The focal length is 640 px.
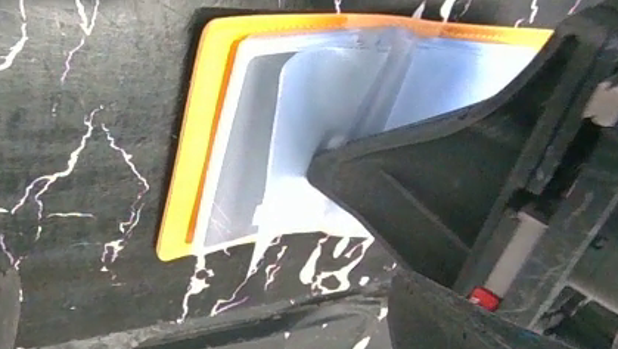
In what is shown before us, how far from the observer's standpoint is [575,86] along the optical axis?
17.4 centimetres

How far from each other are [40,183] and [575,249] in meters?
0.16

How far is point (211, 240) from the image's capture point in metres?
0.26

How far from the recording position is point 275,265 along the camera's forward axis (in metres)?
0.30

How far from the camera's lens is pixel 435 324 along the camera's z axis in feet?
0.40

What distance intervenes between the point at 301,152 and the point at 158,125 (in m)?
0.06

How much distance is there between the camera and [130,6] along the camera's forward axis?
7.26 inches

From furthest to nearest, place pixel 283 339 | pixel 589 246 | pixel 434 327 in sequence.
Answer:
pixel 283 339 > pixel 589 246 > pixel 434 327

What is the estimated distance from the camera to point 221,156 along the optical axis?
23.3 cm

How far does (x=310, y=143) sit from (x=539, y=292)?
0.10m

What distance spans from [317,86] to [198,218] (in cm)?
6.9

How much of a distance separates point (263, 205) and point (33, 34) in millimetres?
117

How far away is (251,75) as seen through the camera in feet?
0.72

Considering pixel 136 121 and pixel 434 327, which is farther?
pixel 136 121

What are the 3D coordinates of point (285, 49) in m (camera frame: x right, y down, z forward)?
(-0.009, -0.042, 0.218)

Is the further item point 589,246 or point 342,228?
point 342,228

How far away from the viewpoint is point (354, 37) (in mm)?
233

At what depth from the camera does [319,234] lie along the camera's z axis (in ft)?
1.01

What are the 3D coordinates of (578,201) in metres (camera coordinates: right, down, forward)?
(0.068, 0.007, 0.174)

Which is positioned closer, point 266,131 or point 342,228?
point 266,131

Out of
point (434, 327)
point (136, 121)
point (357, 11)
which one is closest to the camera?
point (434, 327)

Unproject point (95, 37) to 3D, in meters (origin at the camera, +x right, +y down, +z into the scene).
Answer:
(-0.063, -0.041, 0.184)

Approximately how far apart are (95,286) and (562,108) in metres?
0.18
